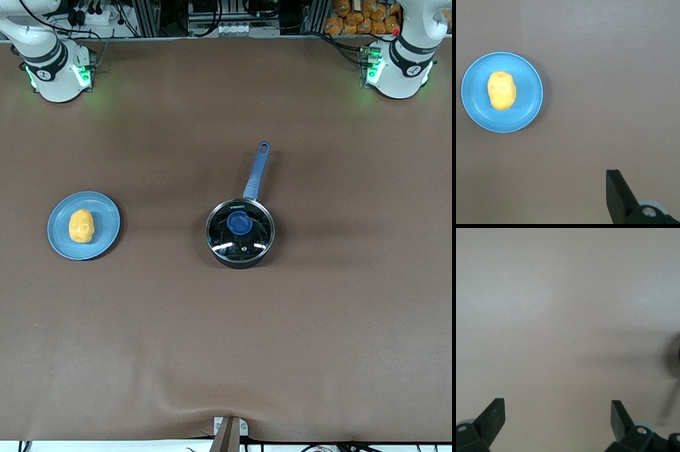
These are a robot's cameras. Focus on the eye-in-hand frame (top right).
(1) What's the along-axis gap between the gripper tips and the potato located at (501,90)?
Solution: 41.9 centimeters
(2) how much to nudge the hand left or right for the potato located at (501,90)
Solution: left 8.7 centimeters
